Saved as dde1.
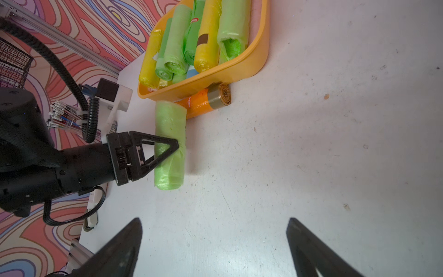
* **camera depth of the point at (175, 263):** 30.5 cm
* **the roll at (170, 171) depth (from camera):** 27.3 cm
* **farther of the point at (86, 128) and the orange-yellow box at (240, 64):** The orange-yellow box at (240, 64)
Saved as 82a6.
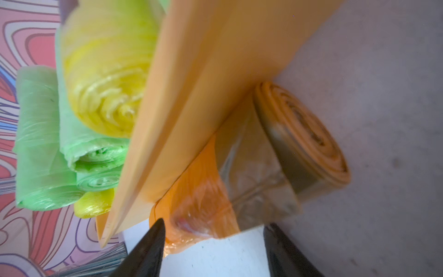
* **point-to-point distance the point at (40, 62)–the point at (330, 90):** 47.9 cm
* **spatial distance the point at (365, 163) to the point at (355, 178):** 0.7 cm
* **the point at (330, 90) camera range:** 7.0 cm
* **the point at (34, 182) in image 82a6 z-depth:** 14.1 cm
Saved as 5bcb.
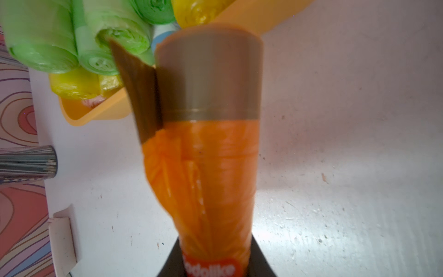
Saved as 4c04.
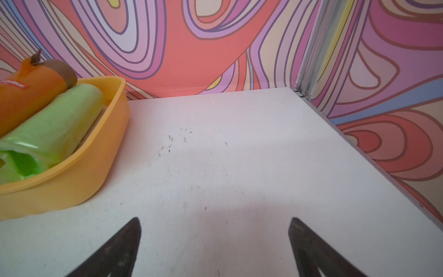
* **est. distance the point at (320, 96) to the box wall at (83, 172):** 48.2 cm
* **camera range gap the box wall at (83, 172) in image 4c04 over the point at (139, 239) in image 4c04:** 7.4 cm
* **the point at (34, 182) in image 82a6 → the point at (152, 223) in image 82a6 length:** 11.5 cm
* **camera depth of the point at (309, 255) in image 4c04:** 7.6 cm
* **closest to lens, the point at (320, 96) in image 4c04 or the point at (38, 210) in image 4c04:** The point at (38, 210) in image 4c04
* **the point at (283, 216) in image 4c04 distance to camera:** 17.9 cm
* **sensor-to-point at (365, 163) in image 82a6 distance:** 6.3 cm
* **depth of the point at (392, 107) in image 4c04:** 24.1 cm
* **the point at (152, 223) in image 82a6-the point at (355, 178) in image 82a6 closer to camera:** The point at (355, 178) in image 82a6
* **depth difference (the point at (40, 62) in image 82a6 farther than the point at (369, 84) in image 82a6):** 24.8 cm
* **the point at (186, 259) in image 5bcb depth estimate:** 6.2 cm
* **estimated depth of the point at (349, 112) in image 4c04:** 31.1 cm
